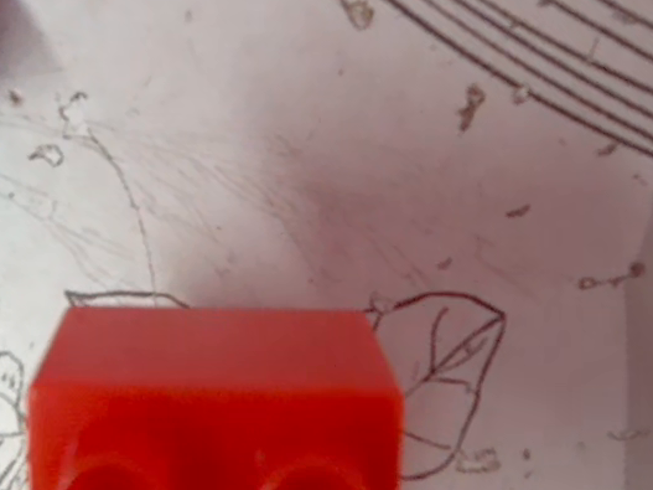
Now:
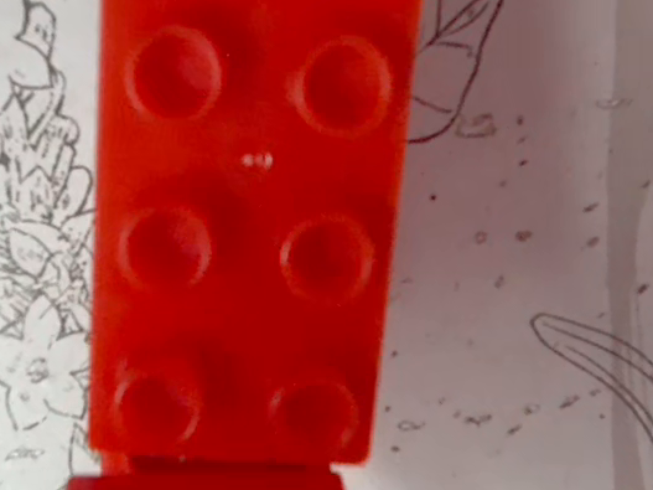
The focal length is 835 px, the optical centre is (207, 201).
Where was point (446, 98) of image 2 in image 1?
[444, 435]
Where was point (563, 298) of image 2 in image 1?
out of view
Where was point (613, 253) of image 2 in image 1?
out of view
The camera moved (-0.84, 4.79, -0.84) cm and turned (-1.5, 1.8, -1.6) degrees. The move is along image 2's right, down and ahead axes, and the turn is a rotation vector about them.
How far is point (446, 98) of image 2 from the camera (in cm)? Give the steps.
In image 1: (444, 435)
Lens distortion: small, but non-square pixels can throw off triangulation
Depth by eye: about 14.2 cm
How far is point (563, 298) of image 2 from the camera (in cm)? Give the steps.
In image 1: out of view, so can't triangulate
Depth by eye: about 15.0 cm
